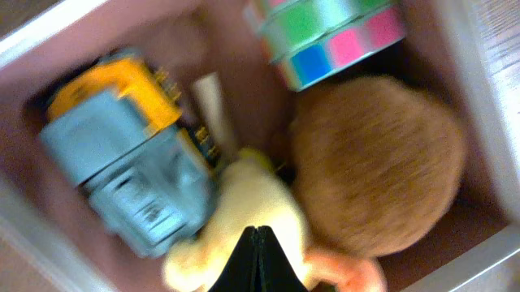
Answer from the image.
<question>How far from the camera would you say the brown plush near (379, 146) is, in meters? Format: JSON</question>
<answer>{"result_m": 0.12}</answer>
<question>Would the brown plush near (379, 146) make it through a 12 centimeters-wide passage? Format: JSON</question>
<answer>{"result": true}</answer>
